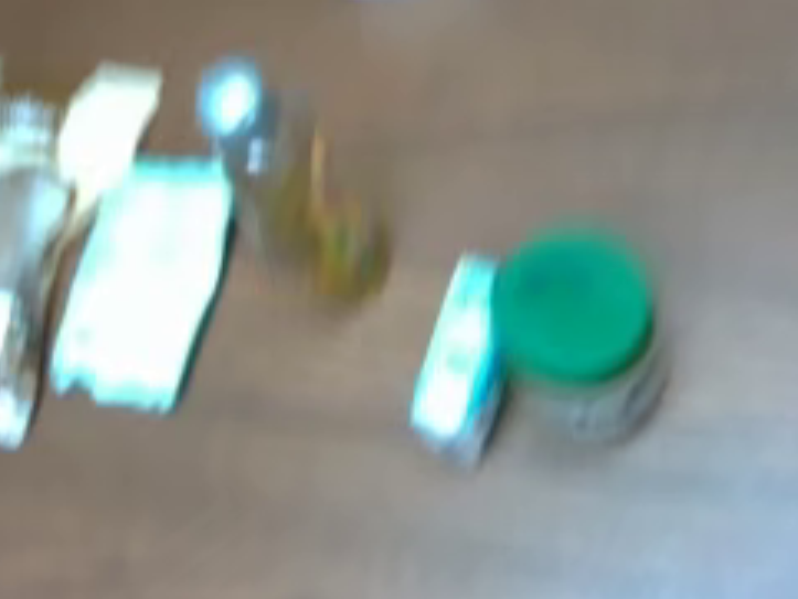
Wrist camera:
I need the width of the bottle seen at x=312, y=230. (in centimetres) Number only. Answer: 4.7
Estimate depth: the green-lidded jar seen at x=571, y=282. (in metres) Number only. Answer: 0.439
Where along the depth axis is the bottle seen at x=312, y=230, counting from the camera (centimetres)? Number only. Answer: 49.4
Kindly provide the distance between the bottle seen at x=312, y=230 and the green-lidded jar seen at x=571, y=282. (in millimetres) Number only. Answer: 122
